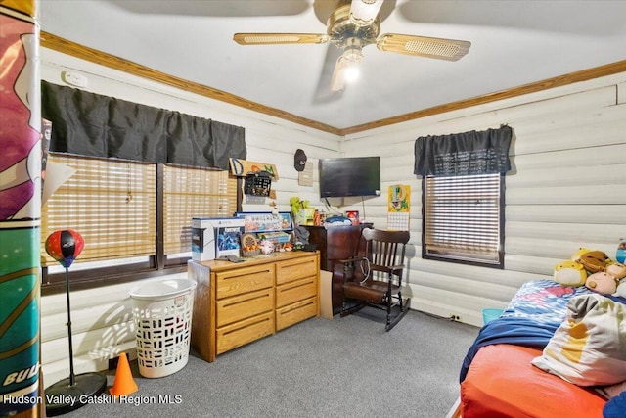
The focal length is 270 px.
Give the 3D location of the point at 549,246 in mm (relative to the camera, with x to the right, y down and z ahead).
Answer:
(2258, 355, 2605)

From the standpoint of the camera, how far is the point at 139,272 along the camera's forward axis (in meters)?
2.43

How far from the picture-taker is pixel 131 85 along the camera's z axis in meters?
2.38

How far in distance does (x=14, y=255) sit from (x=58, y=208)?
84.5 inches

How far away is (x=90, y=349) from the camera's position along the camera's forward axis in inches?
84.9

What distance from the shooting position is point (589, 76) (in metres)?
2.42

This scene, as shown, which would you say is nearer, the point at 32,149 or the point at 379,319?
the point at 32,149

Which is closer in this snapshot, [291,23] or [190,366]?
[291,23]

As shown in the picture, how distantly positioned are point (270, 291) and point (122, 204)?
154 cm

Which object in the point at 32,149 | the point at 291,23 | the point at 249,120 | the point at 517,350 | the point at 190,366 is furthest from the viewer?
the point at 249,120

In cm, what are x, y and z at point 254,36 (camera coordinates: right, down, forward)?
(-35, -102, 162)

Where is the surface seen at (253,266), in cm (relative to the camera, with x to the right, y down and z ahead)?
(-57, 55, 261)

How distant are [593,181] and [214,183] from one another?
3587mm

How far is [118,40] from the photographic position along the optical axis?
2.02 metres

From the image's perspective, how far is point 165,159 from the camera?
8.32 feet

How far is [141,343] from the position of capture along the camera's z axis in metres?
2.07

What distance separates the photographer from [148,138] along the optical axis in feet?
7.92

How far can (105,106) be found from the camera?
2211 mm

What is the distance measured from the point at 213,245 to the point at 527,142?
3288 millimetres

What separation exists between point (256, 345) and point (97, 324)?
4.32 ft

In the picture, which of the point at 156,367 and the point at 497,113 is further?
the point at 497,113

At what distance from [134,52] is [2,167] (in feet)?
7.69

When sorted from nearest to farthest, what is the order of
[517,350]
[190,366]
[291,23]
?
[517,350] < [291,23] < [190,366]
